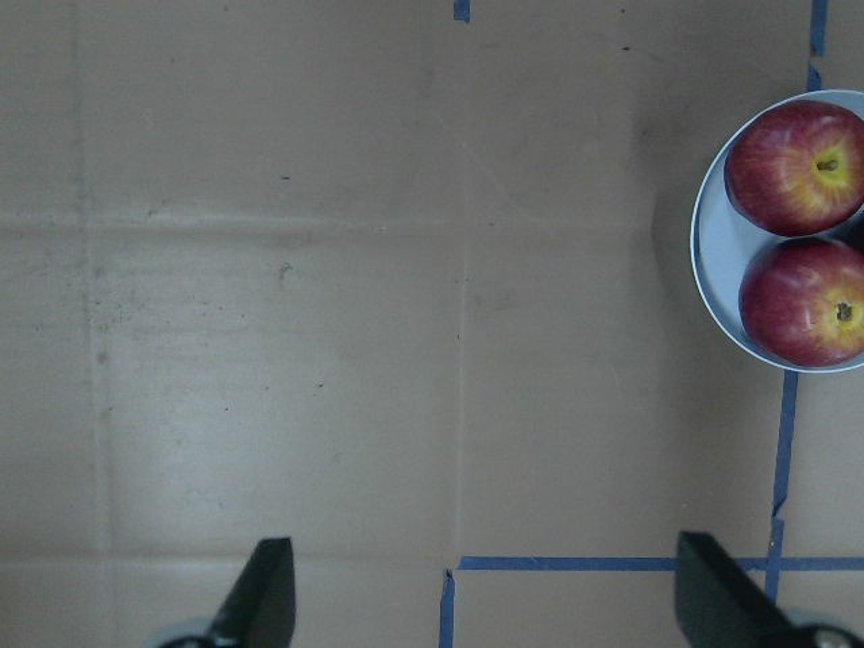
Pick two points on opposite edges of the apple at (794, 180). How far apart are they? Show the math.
Real size ≈ 7.8 cm
Edges: (794, 100), (794, 235)
Size in pixels = 235 - 100 = 135 px
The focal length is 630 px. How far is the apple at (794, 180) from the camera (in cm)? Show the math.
Depth = focal length × real size / size in pixels = 630 × 7.8 / 135 = 36.4 cm
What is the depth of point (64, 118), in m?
0.405
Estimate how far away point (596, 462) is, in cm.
44.1
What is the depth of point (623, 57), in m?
0.408
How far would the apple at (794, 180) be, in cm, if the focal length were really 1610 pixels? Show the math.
Depth = focal length × real size / size in pixels = 1610 × 7.8 / 135 = 93.0 cm
